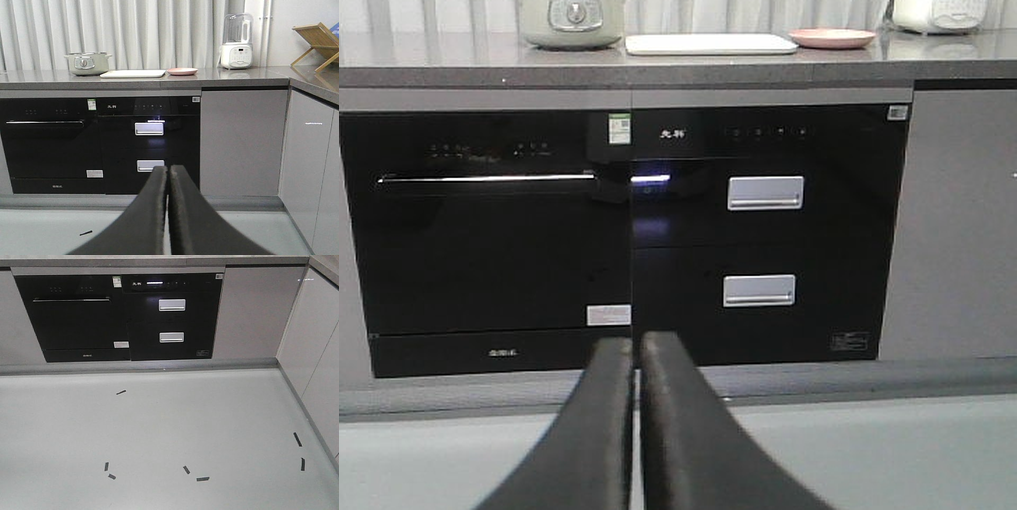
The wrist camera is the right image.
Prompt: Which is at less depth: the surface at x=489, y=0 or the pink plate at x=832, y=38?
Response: the pink plate at x=832, y=38

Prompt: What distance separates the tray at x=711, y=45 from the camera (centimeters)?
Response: around 157 cm

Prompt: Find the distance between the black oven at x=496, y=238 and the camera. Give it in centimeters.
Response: around 148 cm

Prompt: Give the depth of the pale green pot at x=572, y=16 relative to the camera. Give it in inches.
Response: around 58 in

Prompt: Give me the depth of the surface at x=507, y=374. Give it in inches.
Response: around 64 in

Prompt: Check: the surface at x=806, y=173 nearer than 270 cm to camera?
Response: yes

